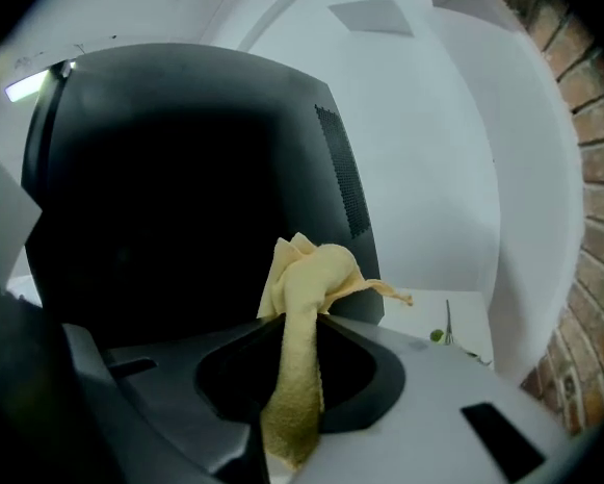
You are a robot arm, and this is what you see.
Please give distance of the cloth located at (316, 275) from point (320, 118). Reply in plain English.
About 21.5 centimeters.
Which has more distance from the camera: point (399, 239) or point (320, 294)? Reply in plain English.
I'd go with point (399, 239).
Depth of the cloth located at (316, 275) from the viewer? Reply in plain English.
Depth: 11.1 centimeters.
